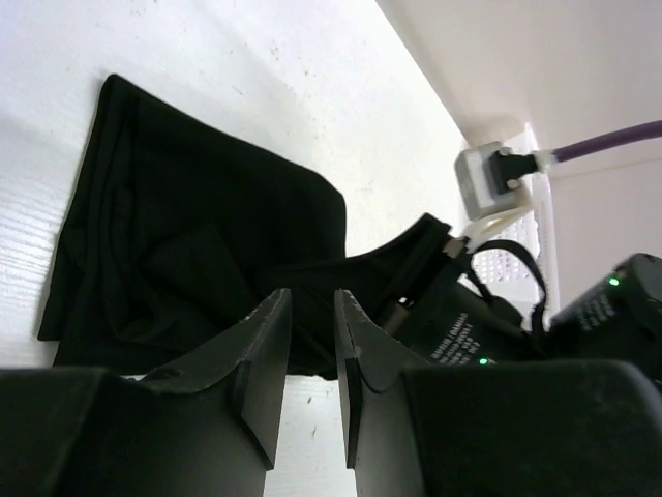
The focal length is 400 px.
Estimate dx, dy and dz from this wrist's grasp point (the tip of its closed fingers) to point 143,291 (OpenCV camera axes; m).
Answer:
(-0.095, 0.004, 0.073)

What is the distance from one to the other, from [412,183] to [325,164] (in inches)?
7.59

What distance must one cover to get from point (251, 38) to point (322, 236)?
0.173m

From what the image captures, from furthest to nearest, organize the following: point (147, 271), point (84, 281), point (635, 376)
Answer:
point (147, 271) > point (84, 281) > point (635, 376)

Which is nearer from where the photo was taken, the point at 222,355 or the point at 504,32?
the point at 222,355

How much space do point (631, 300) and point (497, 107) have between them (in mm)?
633

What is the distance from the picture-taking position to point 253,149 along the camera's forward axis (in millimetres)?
304

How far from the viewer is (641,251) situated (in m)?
0.750

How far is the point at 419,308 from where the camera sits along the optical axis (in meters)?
0.207

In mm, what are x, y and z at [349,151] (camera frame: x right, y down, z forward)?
(27, -107, 423)

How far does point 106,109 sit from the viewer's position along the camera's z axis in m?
0.220

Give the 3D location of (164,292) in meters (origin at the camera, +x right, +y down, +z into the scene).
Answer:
(-0.092, 0.022, 0.234)

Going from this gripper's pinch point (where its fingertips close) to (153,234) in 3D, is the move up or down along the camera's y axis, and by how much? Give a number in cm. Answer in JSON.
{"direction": "up", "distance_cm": 2.8}

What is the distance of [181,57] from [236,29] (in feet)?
0.218

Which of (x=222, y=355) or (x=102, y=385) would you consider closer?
(x=102, y=385)

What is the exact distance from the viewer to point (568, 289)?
809 mm

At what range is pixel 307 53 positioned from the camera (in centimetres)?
38.3

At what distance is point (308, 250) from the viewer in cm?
34.3

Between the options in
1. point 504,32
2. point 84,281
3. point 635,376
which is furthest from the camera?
point 504,32

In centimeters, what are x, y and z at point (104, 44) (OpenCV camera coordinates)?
(-12.5, -12.0, 22.8)

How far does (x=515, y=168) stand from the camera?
0.719ft

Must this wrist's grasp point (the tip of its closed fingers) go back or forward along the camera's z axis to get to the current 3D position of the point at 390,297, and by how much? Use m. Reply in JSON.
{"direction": "forward", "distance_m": 0.070}

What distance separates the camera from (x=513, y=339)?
0.214 m

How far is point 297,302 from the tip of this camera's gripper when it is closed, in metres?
0.098

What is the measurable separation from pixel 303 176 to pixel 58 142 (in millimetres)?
187

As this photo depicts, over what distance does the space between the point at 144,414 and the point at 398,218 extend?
18.48 inches

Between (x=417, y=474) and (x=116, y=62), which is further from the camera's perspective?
(x=116, y=62)
